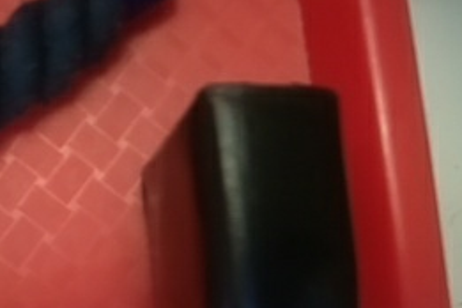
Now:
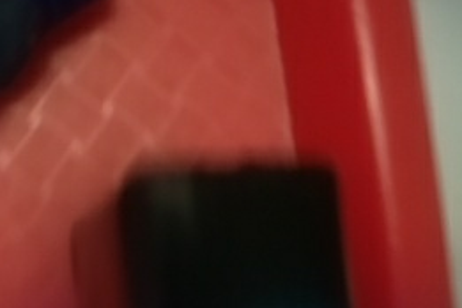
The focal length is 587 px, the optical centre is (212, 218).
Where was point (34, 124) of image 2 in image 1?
[114, 94]
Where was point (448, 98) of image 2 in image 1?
[444, 81]
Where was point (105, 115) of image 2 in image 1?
[167, 88]
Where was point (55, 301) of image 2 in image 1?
[127, 231]
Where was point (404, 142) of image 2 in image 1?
[400, 104]
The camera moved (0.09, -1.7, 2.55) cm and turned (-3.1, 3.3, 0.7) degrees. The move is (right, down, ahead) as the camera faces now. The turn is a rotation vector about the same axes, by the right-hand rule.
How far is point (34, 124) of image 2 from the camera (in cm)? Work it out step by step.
Same point in image 1: (114, 94)
Lens distortion: small
Corrected for the turn = (114, 94) rotated by (3.1, -3.3, -0.7) degrees = (76, 60)
Disparity in y = 60 - 124 = -64 px
Pixels from centre = 60 - 218 = -158 px
Depth = (focal length * move down - pixels from centre * move ahead) / disparity = (587 * (-1.7) - (-158) * 2.55) / (-64) = (-997.9 - (-402.9)) / (-64) = -595 / (-64) = 9.3 cm
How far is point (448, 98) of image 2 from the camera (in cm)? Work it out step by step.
Same point in image 1: (444, 81)
Lens distortion: small
Corrected for the turn = (444, 81) rotated by (3.1, -3.3, -0.7) degrees = (407, 48)
Disparity in y = 48 - 98 = -50 px
Pixels from centre = 48 - 218 = -170 px
Depth = (focal length * move down - pixels from centre * move ahead) / disparity = (587 * (-1.7) - (-170) * 2.55) / (-50) = (-997.9 - (-433.5)) / (-50) = -564.4 / (-50) = 11.3 cm
